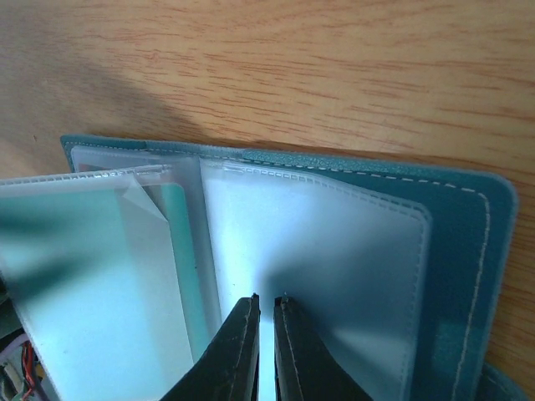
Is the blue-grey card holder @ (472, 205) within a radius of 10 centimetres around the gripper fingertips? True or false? True
